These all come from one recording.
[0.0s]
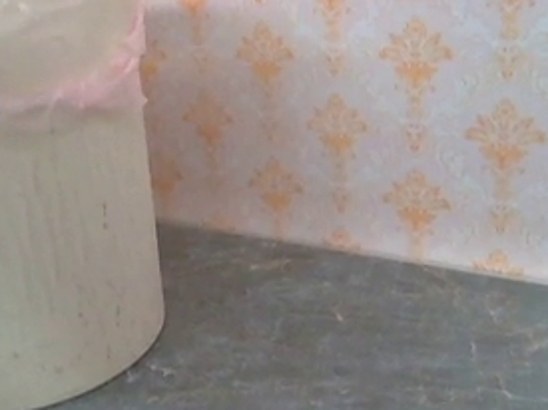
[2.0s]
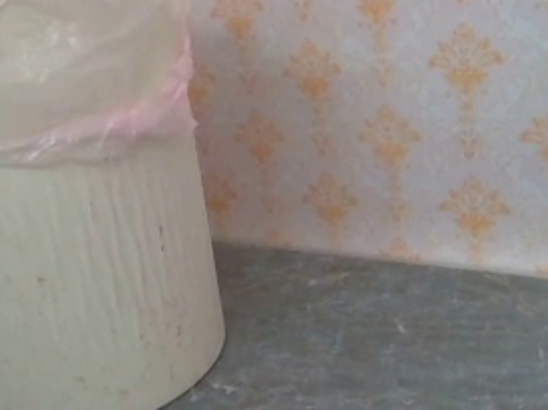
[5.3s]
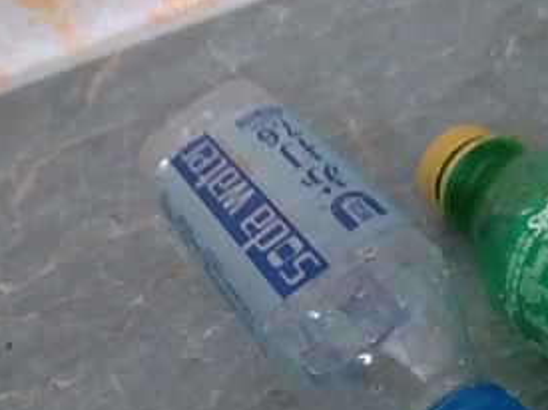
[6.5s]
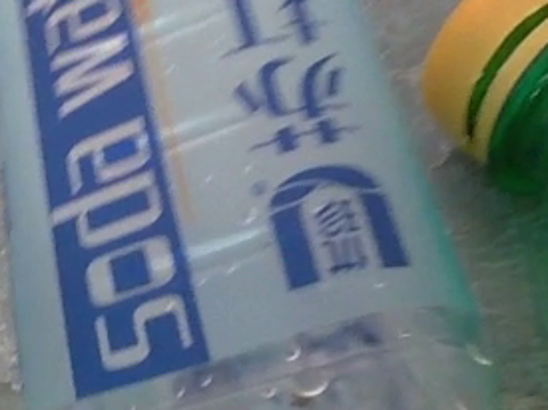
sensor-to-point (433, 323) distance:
3.2 inches
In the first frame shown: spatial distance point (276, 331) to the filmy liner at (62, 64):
9.9 inches
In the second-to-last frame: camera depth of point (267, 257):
8.9 inches
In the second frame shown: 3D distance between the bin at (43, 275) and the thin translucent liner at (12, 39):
5.6 inches
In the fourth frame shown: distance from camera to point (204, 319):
3.2 inches
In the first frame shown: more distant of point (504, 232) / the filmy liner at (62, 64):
Point (504, 232)
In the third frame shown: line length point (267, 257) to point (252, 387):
2.5 inches
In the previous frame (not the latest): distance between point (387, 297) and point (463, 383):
1.1 inches
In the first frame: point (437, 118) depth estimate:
25.7 inches
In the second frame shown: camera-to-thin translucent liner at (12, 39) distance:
16.3 inches
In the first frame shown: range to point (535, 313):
22.4 inches
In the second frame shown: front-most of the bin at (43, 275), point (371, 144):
The bin at (43, 275)
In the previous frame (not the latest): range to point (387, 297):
8.2 inches
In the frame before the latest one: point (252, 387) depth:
10.5 inches
